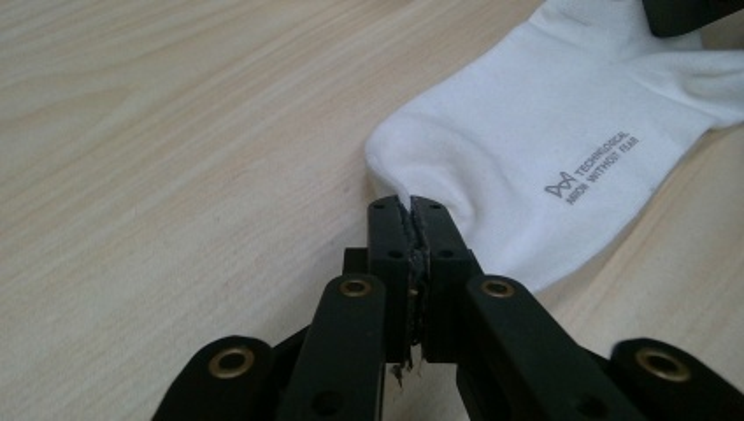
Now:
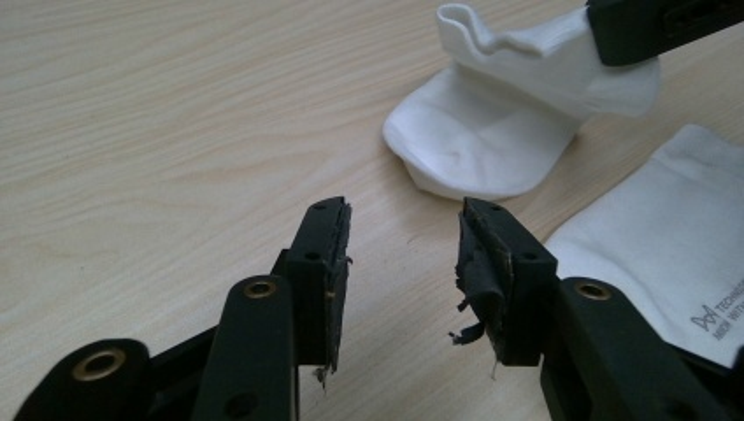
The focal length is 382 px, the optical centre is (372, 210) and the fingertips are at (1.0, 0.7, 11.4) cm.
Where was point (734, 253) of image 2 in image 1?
[603, 114]
